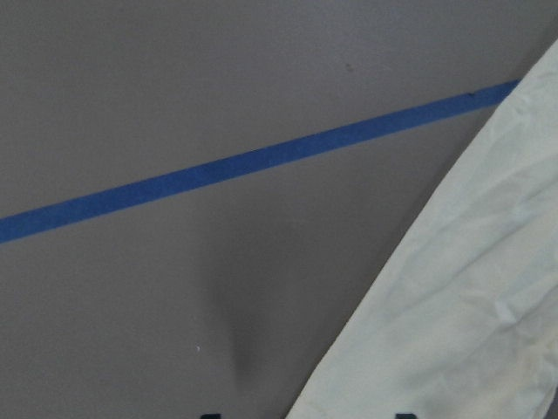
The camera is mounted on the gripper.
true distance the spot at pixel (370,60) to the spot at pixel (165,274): 5.7 inches
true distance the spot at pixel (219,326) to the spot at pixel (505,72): 7.8 inches
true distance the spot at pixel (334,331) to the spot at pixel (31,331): 5.0 inches
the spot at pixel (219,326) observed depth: 6.9 inches
